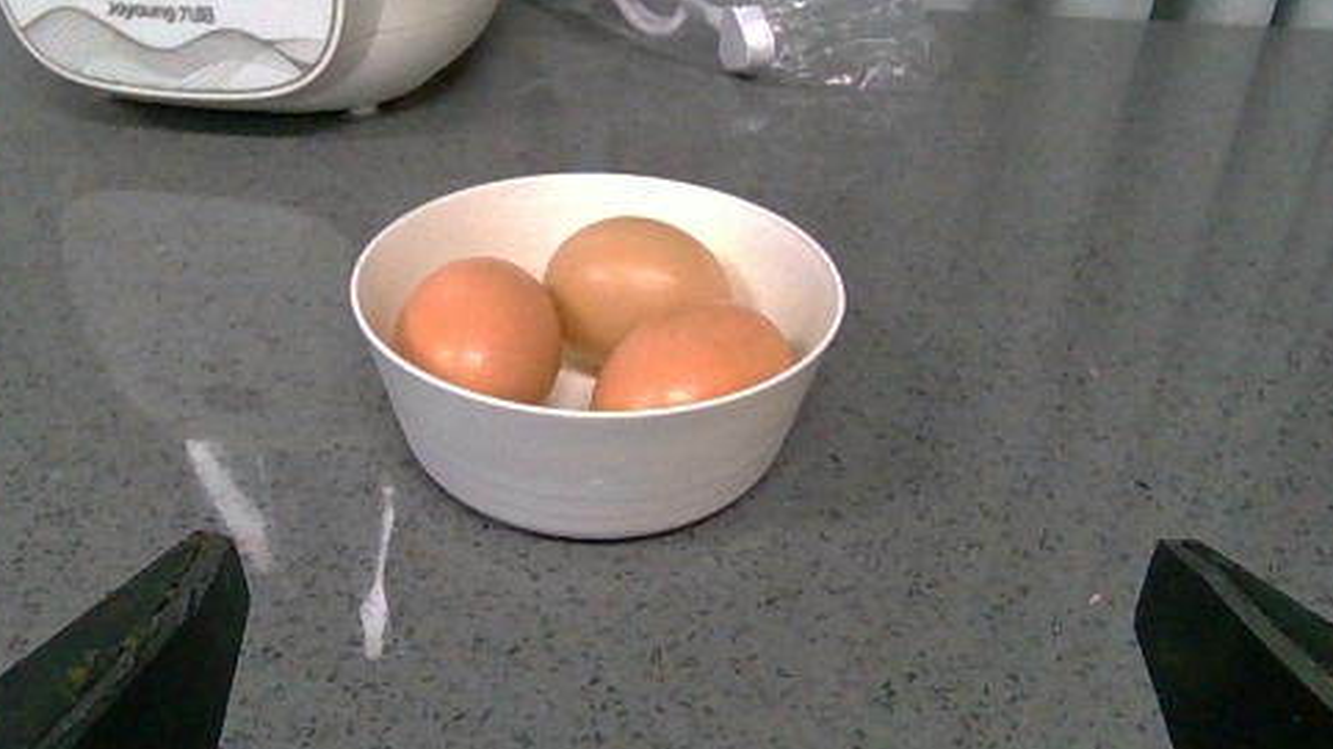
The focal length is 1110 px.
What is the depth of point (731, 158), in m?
0.459
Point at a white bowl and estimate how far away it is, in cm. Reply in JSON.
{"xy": [560, 471], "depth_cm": 23.2}
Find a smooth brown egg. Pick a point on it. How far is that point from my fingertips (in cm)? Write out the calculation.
Where the fingertips would meet: pixel (669, 568), depth: about 10.0 cm
Smooth brown egg: pixel (706, 349), depth: about 24.8 cm
Ahead = object depth - fingertip depth = 24.8 - 10.0 = 14.8 cm
Right of the fingertips: about 2.0 cm
Down from the fingertips: about -1.6 cm
Total distance = sqrt(ahead^2 + right^2 + down^2) = sqrt(14.8^2 + 2.0^2 + (-1.6)^2) = 15.0 cm
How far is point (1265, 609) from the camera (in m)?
0.086
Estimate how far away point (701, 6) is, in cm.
57.8
